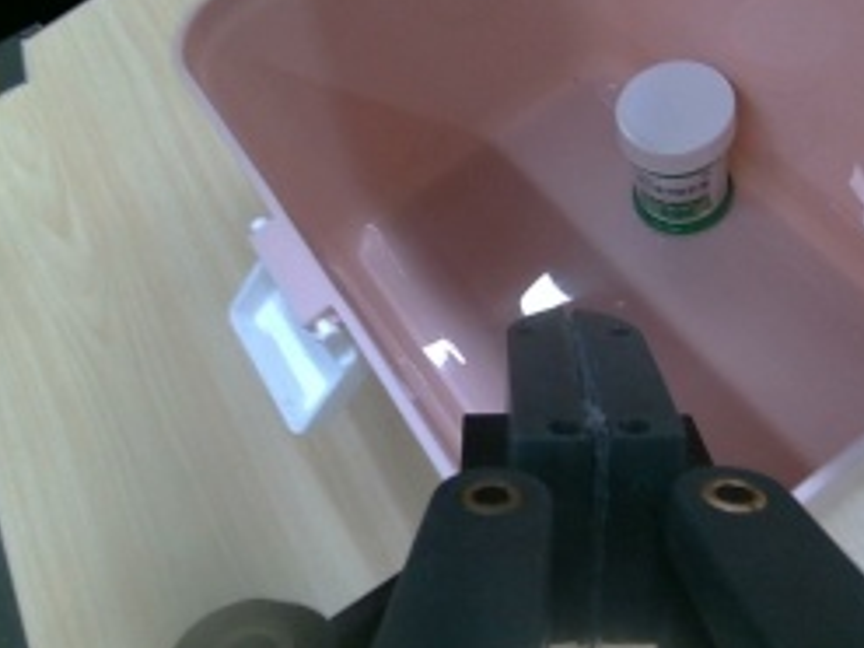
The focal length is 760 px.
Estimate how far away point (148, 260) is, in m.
0.364
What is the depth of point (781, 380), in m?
0.265
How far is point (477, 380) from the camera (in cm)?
29.1
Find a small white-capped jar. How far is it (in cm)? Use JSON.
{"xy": [676, 103], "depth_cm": 25.6}
